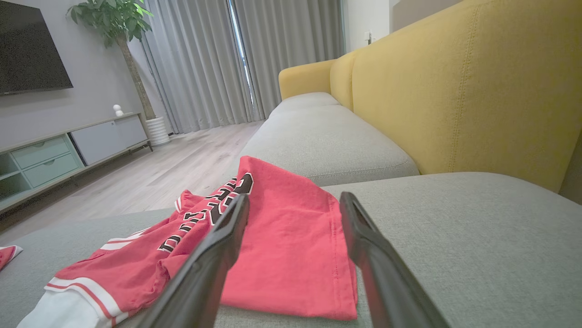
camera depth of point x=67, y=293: 10.0 inches.
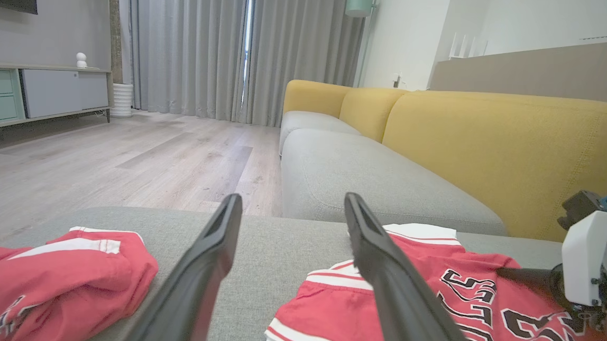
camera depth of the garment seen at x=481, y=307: 10.4 inches.
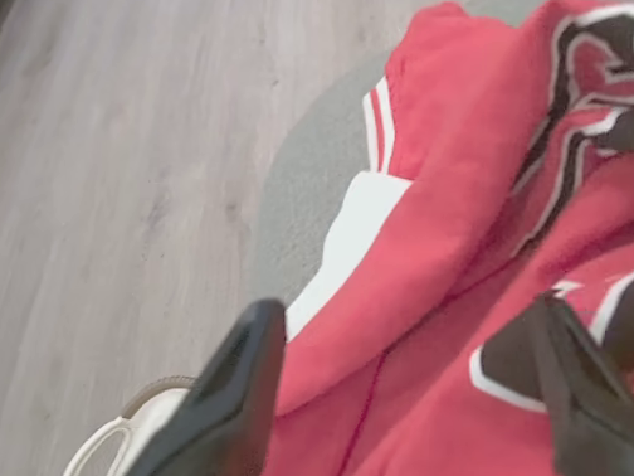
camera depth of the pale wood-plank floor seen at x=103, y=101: 54.5 inches.
